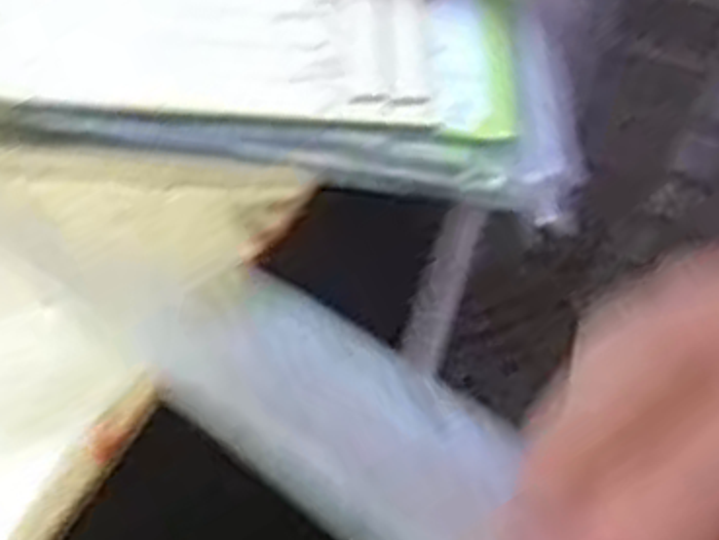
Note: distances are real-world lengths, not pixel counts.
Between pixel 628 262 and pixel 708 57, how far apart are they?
158mm

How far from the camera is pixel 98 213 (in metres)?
0.485

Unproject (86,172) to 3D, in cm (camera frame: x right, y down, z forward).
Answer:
(-10.2, -3.7, 49.5)

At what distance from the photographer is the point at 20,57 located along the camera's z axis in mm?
513

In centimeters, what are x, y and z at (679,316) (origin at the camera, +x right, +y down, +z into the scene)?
(4.5, 0.7, 19.7)

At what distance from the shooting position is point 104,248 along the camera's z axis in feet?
1.562

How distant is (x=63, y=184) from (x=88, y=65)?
54mm

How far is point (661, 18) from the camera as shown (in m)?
0.879

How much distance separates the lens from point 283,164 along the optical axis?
0.516 metres

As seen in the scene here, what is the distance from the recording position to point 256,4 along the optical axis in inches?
21.45

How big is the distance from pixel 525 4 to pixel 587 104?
35.0 cm

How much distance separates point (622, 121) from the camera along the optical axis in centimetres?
92.7

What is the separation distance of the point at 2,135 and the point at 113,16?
0.071 m

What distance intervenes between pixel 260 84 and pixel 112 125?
0.059m

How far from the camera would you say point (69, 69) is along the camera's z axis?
0.512m

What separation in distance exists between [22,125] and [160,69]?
0.058 metres

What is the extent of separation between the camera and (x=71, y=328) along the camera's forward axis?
453mm

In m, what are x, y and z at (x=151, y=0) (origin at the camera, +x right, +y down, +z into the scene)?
(-0.084, -0.108, 0.539)
